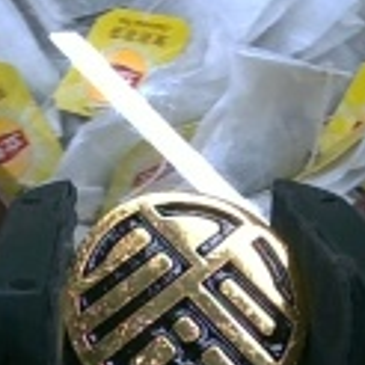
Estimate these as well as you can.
Estimate how far the point at (155,179) lies from the point at (247,333) in the physical scene. In centimetres, please. Round it. Format: JSON
=> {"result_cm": 7}
how far away is the point at (10,119) from the camera in this shot
In centimetres, please. Round it. Format: JSON
=> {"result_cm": 16}
In this picture, how far from the camera is the point at (253,22) in centimetres? Round it. Format: JSON
=> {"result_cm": 16}
Depth-wise, the point at (22,25) or the point at (247,333): which comes first? Format: JSON
=> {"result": "point at (247,333)"}
What is the depth value of the point at (75,90) in centimetres? Round it. Format: JSON
=> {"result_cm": 16}
